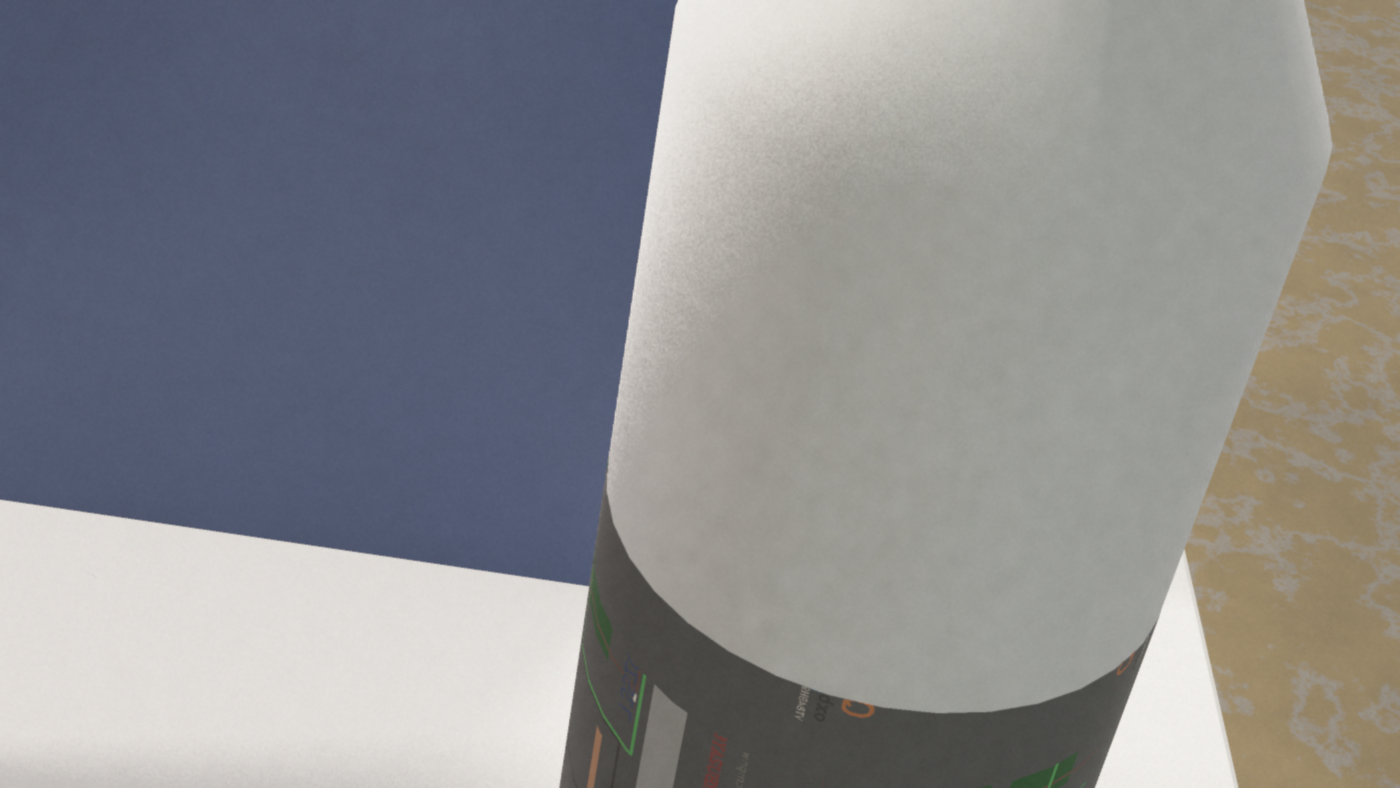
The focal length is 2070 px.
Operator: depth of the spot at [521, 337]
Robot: 18.9 inches.
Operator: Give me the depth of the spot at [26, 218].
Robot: 18.5 inches.
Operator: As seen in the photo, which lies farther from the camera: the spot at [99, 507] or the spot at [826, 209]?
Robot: The spot at [99, 507].
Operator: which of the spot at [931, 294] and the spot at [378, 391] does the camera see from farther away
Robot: The spot at [378, 391].
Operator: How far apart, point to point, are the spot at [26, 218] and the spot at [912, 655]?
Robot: 10.7 inches.
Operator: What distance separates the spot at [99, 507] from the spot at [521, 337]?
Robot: 4.9 inches.
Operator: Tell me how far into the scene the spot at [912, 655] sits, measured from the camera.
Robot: 11.0 inches.
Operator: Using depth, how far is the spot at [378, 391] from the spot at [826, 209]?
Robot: 10.4 inches.
